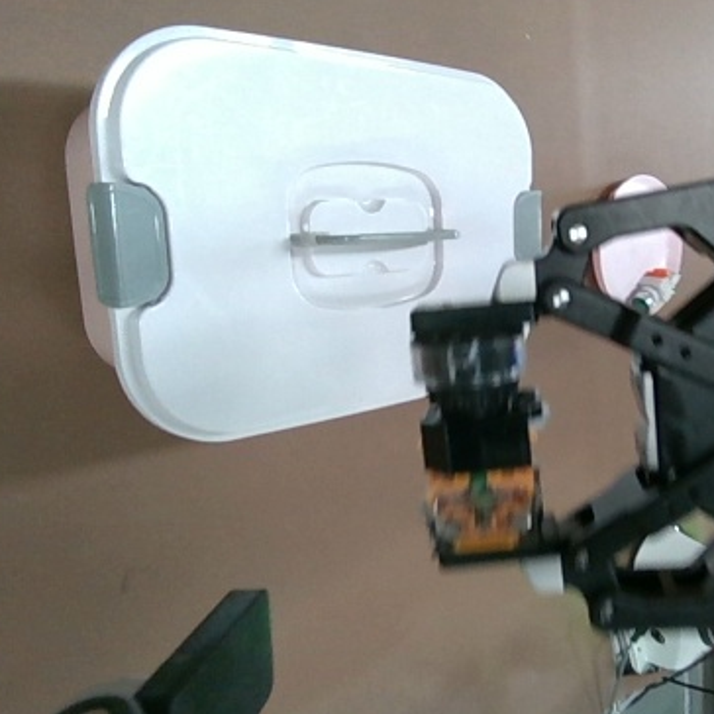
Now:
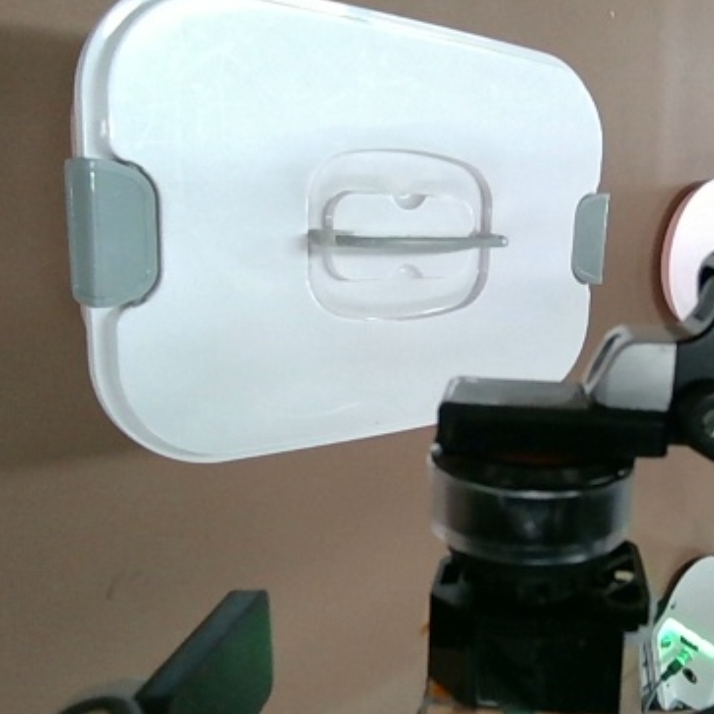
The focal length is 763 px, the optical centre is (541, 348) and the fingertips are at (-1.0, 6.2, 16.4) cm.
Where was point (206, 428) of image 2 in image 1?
[218, 409]
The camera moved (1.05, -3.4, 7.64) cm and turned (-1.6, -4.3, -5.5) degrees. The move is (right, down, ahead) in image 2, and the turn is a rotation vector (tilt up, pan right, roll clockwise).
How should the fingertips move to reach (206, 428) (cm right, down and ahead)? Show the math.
Match in image 1: (218, 409)
Lens distortion: small
Without the rotation = (218, 409) rotated by (1.6, 4.3, 5.5) degrees = (281, 359)
Parallax in x = 281 - 206 = 75 px
Pixels from centre = 281 - 541 = -260 px
Depth = (focal length · move right - pixels from centre · move ahead) / parallax = (763 · 1.05 - (-260) · 7.64) / 75 = (801.15 - (-1986.4)) / 75 = 2787.55 / 75 = 37.2 cm
Right of the camera = (x - centre x) · depth / focal length = (206 - 541) · 37.2 / 763 = -16.3 cm
Down from the camera = (y - centre y) · depth / focal length = (428 - 348) · 37.2 / 763 = 3.9 cm
Offset = (right, down, depth) - fingertips = (-16.3, 3.9, 37.2) - (-1.0, 6.2, 16.4) = (-15.3, -2.3, 20.8) cm
If I closed now, would that point be between the fingertips? no
